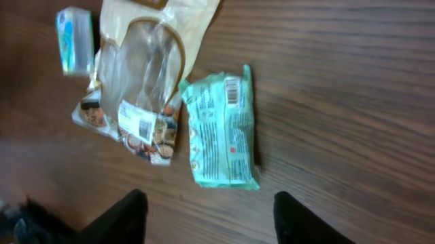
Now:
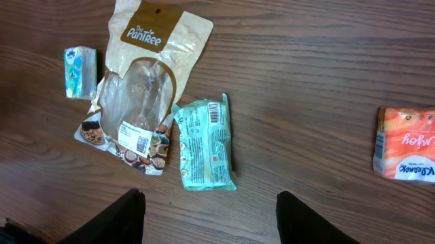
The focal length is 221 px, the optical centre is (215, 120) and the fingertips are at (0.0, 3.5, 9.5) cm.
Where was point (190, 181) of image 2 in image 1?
[201, 175]
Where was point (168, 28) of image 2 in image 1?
out of view
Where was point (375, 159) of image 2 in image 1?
out of view
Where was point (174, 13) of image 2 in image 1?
out of view
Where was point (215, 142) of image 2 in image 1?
[233, 129]
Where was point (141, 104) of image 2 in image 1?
[142, 79]
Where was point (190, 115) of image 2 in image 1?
[202, 93]
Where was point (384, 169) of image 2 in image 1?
out of view
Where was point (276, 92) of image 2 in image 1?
[320, 63]
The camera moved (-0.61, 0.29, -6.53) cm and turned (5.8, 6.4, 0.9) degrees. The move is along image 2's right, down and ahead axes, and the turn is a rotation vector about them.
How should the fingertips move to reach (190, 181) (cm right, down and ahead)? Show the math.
Match in image 1: (201, 175)
Lens distortion: small
With the camera's turn undone = (201, 175) rotated by (-5.8, -6.4, -0.9) degrees = (176, 201)
Shift in y = 201 - 181 = 20 px
Pixels from centre = 201 - 120 = 81 px
Depth = (focal length * move down - pixels from centre * move ahead) / shift = (221 * 0.29 - 81 * (-6.53)) / 20 = (64.09 - (-528.93)) / 20 = 593.02 / 20 = 29.7 cm
Right of the camera = (x - centre x) * depth / focal length = (190 - 215) * 29.7 / 221 = -3.4 cm
Down from the camera = (y - centre y) * depth / focal length = (181 - 120) * 29.7 / 221 = 8.2 cm
From the fingertips = (right, down, depth) - fingertips = (-3.4, 8.2, 29.7) - (0.0, 3.5, 9.5) = (-3.4, 4.7, 20.2) cm
If I closed now, would that point be between the fingertips? no
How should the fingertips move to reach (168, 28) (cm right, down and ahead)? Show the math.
Match in image 1: out of view, so can't triangulate
Estimated depth ≈ 28.3 cm
Right of the camera ≈ -6.0 cm
Down from the camera ≈ -12.0 cm
From the fingertips = (right, down, depth) - fingertips = (-6.0, -12.0, 28.3) - (0.0, 3.5, 9.5) = (-6.0, -15.5, 18.8) cm
If I closed now, would that point be between the fingertips? no
